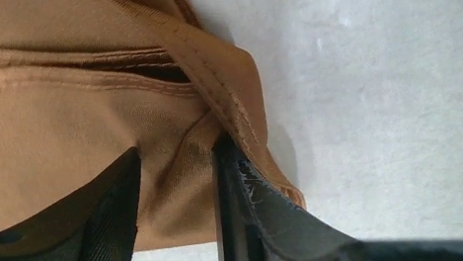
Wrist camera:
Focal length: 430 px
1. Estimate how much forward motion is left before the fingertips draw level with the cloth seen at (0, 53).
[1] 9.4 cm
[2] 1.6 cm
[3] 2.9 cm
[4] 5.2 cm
[2] 1.6 cm
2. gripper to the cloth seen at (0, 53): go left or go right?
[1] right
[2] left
[2] left
